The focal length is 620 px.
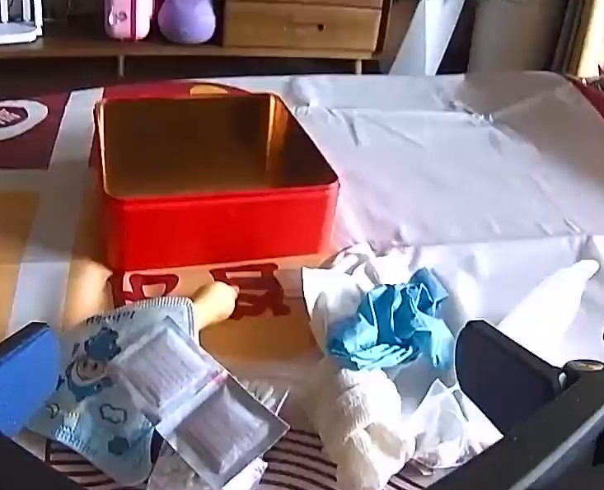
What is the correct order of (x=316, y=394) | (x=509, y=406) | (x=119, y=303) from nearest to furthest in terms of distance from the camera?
1. (x=509, y=406)
2. (x=316, y=394)
3. (x=119, y=303)

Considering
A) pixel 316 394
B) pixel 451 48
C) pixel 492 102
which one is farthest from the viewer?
pixel 451 48

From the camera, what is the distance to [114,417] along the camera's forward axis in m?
0.32

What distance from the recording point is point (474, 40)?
6.800 ft

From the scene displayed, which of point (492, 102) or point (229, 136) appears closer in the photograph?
point (229, 136)

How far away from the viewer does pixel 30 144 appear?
1.921 ft

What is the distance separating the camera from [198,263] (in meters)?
0.47

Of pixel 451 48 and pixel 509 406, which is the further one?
pixel 451 48

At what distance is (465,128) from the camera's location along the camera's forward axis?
2.418 feet

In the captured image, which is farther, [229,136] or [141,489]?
[229,136]

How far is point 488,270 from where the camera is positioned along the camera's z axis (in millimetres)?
501

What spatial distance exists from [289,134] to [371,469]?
351mm

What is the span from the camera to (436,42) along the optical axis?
198.4cm

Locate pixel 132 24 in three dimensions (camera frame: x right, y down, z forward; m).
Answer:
(-0.507, -0.659, 1.719)

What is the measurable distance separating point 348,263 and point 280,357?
8.8 centimetres

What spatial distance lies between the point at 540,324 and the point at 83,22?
1.85 meters

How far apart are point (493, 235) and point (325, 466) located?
0.30 m

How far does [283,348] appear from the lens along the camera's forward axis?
16.25 inches

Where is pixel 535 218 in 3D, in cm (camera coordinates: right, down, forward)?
(23.4, -2.2, 58.8)

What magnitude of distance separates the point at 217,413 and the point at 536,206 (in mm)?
432

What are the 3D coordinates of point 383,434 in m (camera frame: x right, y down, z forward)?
(0.044, 0.101, 0.317)

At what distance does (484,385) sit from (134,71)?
78.34 inches

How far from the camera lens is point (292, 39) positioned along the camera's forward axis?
183.6 cm
